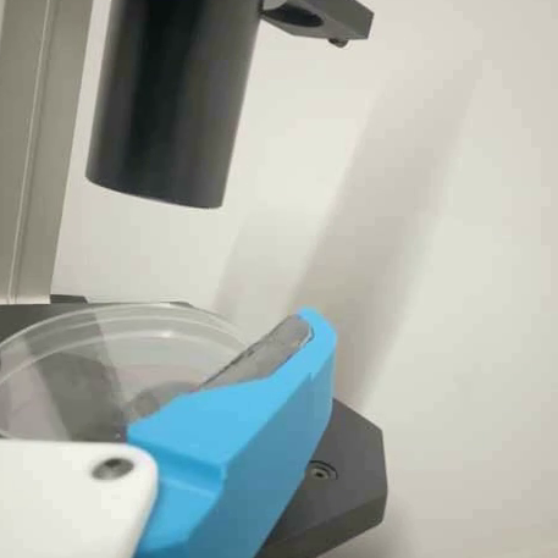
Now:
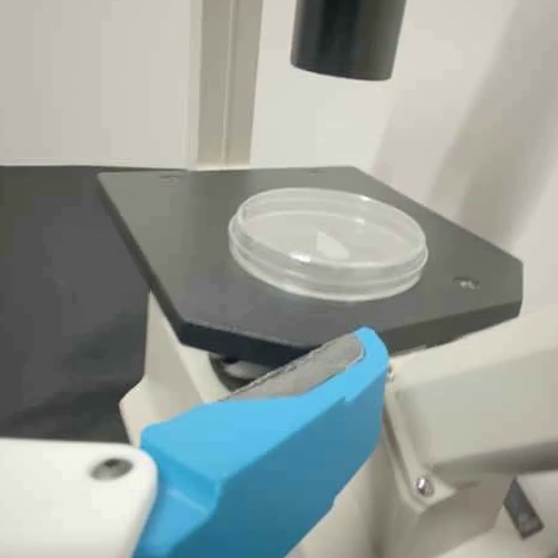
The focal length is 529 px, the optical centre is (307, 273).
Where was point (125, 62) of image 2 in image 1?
out of view
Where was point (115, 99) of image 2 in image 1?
out of view
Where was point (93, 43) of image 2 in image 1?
out of view
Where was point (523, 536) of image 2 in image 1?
out of view
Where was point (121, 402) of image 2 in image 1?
out of view
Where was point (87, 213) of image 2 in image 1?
out of view
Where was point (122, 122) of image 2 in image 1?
out of view
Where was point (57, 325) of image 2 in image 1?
out of view
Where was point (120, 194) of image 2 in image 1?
out of view
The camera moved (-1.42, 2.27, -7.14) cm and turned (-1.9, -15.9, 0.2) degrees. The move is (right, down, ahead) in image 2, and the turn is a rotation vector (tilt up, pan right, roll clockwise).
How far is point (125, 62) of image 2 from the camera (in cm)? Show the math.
Same point in image 1: out of view, so can't triangulate
Estimated depth ≈ 91.7 cm
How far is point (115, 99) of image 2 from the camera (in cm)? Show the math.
Same point in image 1: out of view, so can't triangulate
Estimated depth ≈ 94.0 cm
